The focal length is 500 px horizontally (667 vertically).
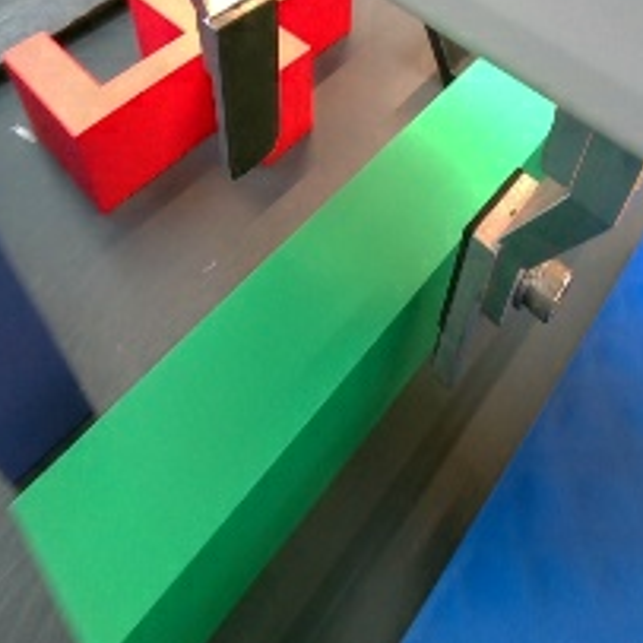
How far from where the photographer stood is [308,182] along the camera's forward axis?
0.701 feet

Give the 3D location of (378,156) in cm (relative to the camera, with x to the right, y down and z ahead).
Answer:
(1.8, -4.0, 16.2)

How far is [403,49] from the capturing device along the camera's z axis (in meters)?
0.263

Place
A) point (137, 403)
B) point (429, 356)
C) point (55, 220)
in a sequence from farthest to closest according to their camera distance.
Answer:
point (55, 220)
point (429, 356)
point (137, 403)

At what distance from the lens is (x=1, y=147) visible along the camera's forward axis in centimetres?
22.9

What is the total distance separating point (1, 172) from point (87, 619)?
18.5 centimetres

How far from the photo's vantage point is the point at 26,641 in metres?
0.126

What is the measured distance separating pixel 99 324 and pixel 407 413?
0.364 ft

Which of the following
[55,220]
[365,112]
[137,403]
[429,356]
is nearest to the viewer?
[137,403]

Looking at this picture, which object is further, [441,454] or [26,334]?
[441,454]

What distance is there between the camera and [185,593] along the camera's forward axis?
0.342 feet

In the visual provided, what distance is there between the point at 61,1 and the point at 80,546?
0.818ft

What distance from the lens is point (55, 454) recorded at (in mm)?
152

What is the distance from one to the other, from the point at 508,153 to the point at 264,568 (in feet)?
0.402

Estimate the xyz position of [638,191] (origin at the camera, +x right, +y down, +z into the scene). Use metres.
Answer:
(0.131, -0.040, 0.208)

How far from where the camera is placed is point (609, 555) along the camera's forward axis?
0.325 feet

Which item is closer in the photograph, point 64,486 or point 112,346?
point 64,486

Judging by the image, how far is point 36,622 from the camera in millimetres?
128

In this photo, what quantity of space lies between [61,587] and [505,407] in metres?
0.128

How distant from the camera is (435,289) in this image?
14.5cm

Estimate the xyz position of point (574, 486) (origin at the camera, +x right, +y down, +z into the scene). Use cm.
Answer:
(5.4, 2.7, 10.6)

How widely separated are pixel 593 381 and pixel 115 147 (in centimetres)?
17.8

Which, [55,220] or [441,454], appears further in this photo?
[55,220]
